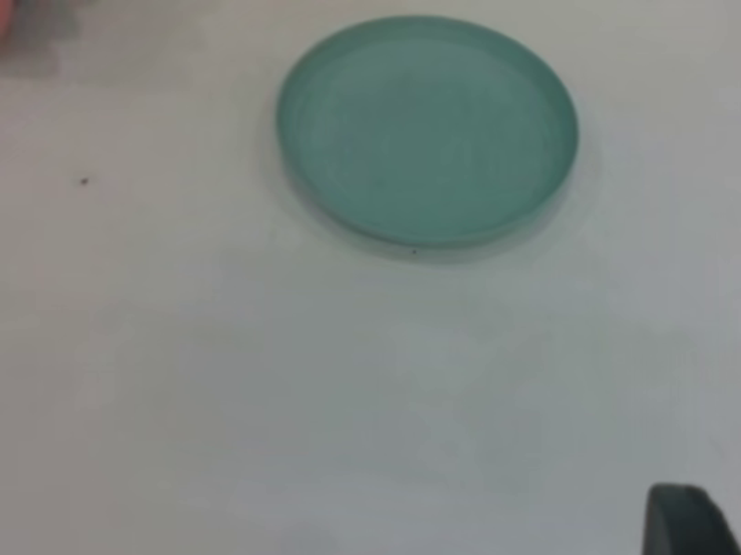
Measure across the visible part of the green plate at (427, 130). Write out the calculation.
Physical span ≈ 20.6 cm
Opposite edges: (277, 105), (574, 159)
Span in the image = √((574 − 277)² + (159 − 105)²) = 302 px
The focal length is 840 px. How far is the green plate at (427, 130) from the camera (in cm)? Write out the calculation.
Depth = focal length × physical span / span in the image = 840 × 20.6 / 302 = 57.3 cm
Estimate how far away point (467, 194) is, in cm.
55.5
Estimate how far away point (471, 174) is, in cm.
56.4
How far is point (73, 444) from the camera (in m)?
0.444
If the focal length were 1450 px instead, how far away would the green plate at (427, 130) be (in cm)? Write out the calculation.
Depth = focal length × physical span / span in the image = 1450 × 20.6 / 302 = 98.9 cm
